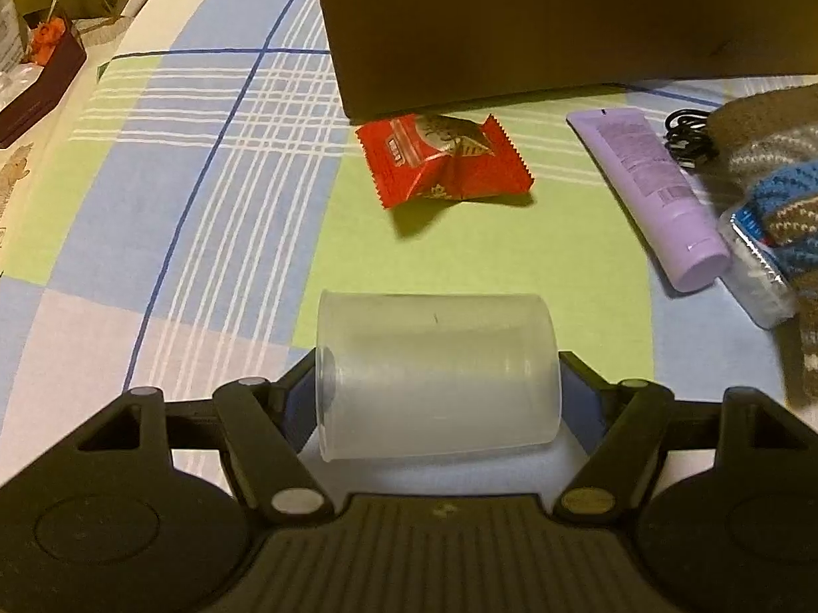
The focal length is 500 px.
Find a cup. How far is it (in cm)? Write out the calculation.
Position in the image: (434, 371)
Edges: (316, 376), (560, 380)
Span in pixels = sqrt((560 - 316)**2 + (380 - 376)**2) = 244 px
Physical span ~ 6.2 cm
Distance from the camera = focal length * physical span / span in pixels = 500 * 6.2 / 244 = 12.7 cm
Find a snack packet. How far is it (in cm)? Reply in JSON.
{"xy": [444, 160], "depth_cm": 19.7}
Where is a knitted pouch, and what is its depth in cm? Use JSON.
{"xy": [816, 229], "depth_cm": 15.8}
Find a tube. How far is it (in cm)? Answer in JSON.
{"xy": [649, 189], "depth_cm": 20.1}
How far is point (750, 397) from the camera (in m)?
0.082
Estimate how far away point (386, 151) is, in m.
0.204
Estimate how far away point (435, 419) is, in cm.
11.9
